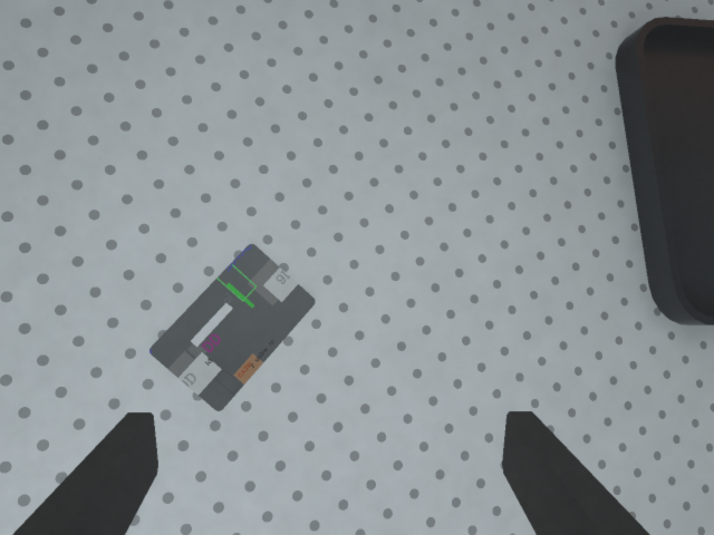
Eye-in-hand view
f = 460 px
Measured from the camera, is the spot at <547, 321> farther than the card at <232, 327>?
Yes.
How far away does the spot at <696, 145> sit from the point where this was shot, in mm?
It's about 369 millimetres away.
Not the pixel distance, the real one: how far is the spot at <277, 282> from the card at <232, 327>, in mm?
Estimated: 37 millimetres.
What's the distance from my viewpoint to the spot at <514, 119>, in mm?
Its depth is about 334 millimetres.
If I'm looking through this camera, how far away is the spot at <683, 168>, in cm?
I'd estimate 36.3 centimetres.
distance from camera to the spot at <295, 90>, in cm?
Approximately 29.5 centimetres.
